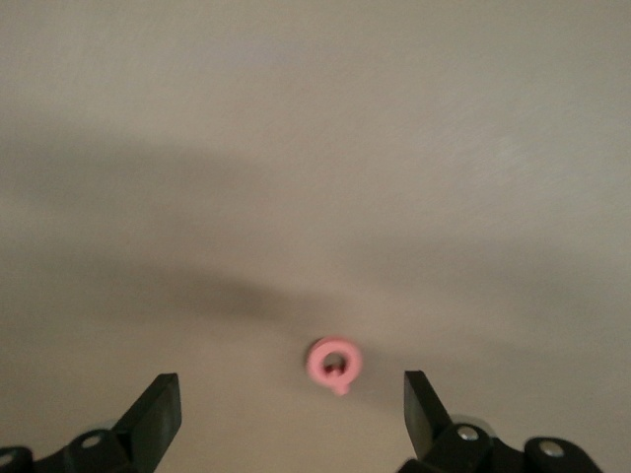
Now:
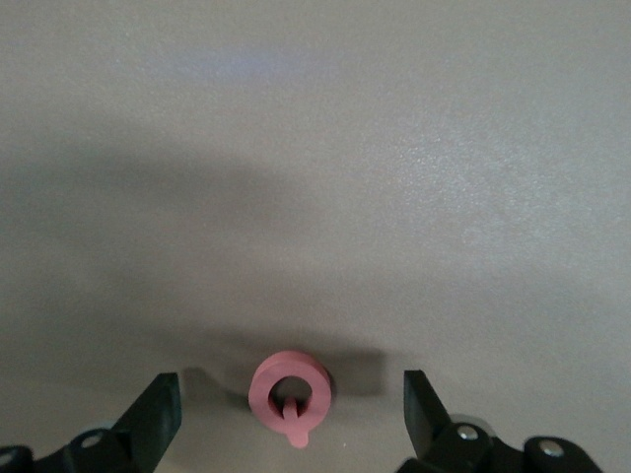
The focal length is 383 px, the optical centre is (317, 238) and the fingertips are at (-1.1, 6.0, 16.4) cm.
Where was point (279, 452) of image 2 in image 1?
[323, 397]
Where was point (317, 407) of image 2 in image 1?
[353, 368]
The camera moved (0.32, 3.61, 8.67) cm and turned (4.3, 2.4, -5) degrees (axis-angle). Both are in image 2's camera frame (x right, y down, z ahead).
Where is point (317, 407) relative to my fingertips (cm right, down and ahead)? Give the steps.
Same point in image 1: (353, 368)
Lens distortion: small
With the camera's turn undone = (353, 368) rotated by (-4.3, -2.4, 5) degrees = (325, 403)
Parallax in x = 325 - 317 = 8 px, too small to triangulate
Depth by eye: about 15.2 cm
Right of the camera = (x - centre x) * depth / focal length = (317 - 317) * 15.2 / 383 = 0.0 cm
Down from the camera = (y - centre y) * depth / focal length = (407 - 238) * 15.2 / 383 = 6.7 cm
From the fingertips = (right, down, depth) - fingertips = (0.0, 6.7, 15.2) - (-1.1, 6.0, 16.4) = (1.1, 0.7, -1.2) cm
Would closing now pinch that exact spot? yes
